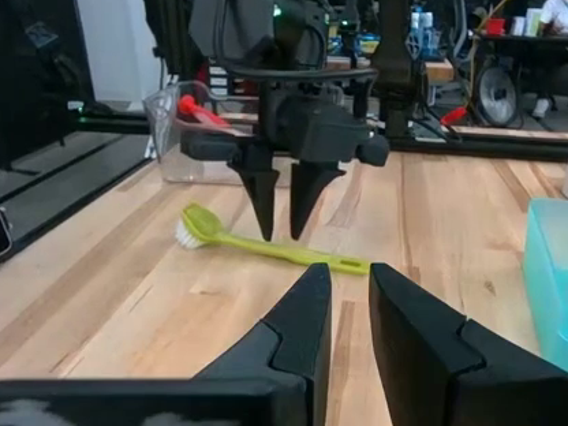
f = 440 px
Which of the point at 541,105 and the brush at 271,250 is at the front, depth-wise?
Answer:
the brush at 271,250
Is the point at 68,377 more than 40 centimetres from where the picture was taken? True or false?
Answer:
false
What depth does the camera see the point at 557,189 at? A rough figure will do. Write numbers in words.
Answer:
fifty-eight centimetres
